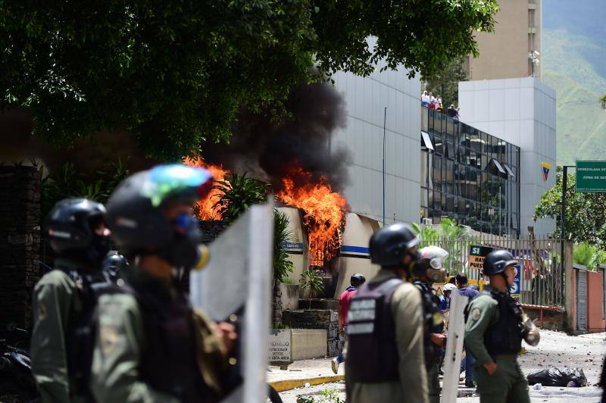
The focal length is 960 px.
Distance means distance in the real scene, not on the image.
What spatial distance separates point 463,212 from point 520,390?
2030 inches

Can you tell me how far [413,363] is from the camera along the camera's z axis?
4738 millimetres

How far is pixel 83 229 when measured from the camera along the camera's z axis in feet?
15.4

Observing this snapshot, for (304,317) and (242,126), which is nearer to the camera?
(304,317)

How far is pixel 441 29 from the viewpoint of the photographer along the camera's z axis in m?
14.5

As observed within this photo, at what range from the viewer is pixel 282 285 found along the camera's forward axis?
20203mm

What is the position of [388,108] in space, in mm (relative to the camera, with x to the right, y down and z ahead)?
(3447, -3721, 38406)

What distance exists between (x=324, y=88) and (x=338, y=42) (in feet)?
50.8

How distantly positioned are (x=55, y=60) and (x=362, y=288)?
9208 mm

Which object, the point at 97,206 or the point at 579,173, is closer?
the point at 97,206

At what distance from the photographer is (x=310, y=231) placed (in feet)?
81.0

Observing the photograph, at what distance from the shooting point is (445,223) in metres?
43.1

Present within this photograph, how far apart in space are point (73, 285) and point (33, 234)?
811cm

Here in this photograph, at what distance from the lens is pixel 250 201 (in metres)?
18.3

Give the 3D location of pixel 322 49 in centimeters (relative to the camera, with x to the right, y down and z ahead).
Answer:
(31, -241, 1517)

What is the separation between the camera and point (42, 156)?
61.2 feet

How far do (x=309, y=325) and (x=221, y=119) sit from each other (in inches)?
236

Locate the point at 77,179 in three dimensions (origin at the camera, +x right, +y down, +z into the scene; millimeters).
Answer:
(-3831, -367, 16281)

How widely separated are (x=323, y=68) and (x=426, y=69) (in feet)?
5.73

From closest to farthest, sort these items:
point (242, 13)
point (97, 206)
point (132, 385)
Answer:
point (132, 385) → point (97, 206) → point (242, 13)

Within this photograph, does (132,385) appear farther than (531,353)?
No

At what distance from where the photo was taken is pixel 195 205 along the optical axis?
774 inches

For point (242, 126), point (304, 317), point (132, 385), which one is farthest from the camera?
point (242, 126)
